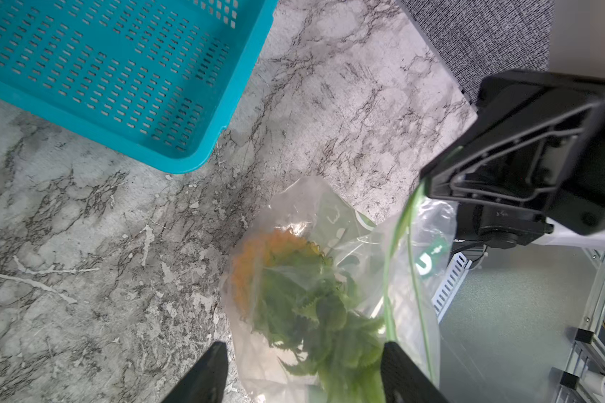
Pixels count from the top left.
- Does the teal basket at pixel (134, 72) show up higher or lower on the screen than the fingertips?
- Higher
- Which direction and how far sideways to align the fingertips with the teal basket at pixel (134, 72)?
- Left 20.8 centimetres
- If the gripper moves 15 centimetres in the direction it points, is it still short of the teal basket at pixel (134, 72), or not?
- Yes
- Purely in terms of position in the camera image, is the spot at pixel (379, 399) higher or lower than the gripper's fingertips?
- Lower
